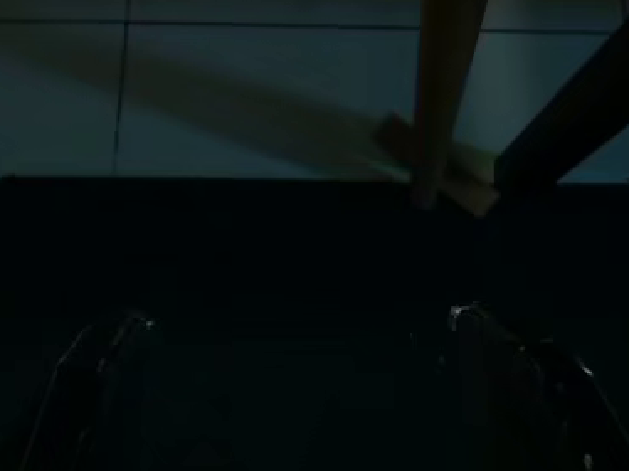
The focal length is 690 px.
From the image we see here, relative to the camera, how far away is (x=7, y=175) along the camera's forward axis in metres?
0.707

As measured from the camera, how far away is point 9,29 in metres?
0.770

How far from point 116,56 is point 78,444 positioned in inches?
29.75

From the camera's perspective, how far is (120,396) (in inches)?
3.30

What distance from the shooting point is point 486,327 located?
0.103m

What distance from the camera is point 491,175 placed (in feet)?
2.298

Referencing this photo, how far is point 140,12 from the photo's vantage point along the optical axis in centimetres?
78.1

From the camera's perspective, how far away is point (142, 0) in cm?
78.6

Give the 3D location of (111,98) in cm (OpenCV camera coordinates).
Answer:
(-22.6, -15.3, 74.6)

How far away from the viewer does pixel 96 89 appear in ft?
2.458

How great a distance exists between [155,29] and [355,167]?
28.8 cm

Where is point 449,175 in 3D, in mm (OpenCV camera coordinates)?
(132, -59, 697)

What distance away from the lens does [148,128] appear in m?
0.731

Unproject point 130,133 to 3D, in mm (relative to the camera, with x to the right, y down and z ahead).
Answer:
(-200, -111, 729)
